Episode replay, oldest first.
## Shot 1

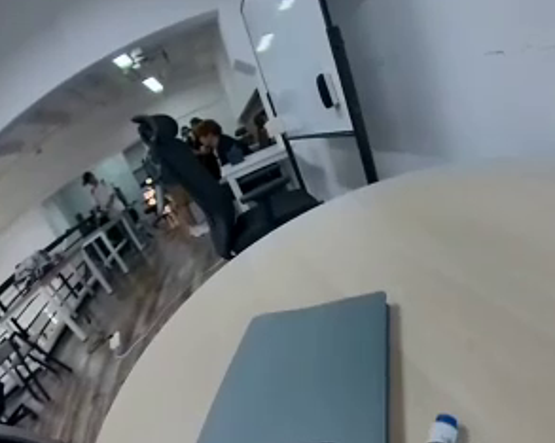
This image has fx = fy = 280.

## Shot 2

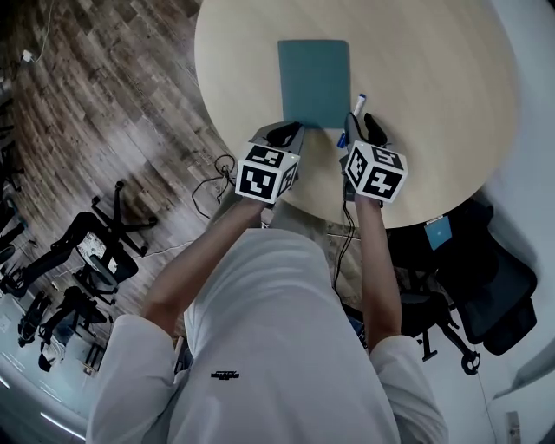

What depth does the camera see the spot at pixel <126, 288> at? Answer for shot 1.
3989mm

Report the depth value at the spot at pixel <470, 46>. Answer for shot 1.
688mm

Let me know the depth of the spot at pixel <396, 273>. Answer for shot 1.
283mm

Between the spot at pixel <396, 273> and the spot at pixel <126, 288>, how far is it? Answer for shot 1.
4403mm

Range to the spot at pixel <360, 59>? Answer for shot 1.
1337mm

